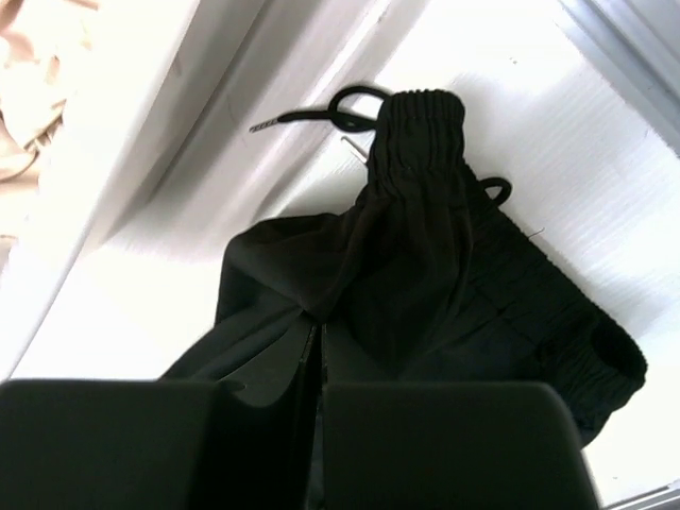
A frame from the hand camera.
How far does the camera sit from the spot at pixel (375, 73)? Roughly is fine.
Answer:
22 cm
Check the photo: how much farther is the spot at pixel (349, 152) than the gathered waistband @ (420, 133)? Roughly is fine.
Answer:
7 cm
Find the distance between the spot at pixel (367, 111) and the camera. Roughly is fine.
Answer:
23 cm
Can you tell how far the spot at pixel (549, 293) is from the camera? Roughly is fine.
Answer:
24 cm
